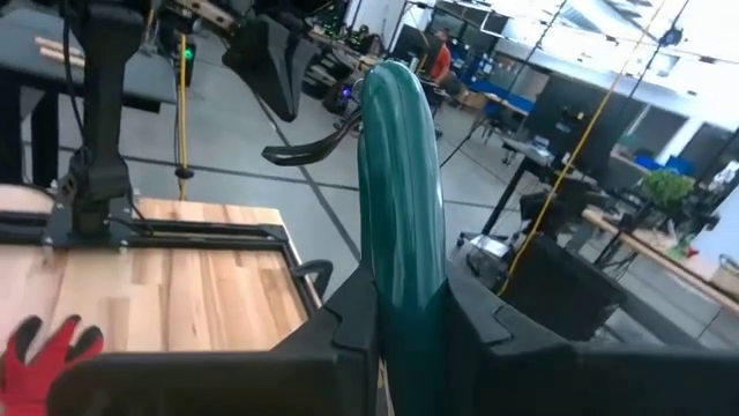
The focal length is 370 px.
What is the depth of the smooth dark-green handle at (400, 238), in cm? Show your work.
Actual size ≈ 2.1 cm
Opposite edges: (361, 240), (444, 236)
Apparent size = √((444 - 361)² + (240 - 236)²) = 83 px
Distance from the camera = focal length × actual size / apparent size = 370 × 2.1 / 83 = 9.4 cm
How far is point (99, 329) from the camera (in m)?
0.494
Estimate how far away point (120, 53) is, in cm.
53.7
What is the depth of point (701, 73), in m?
4.185
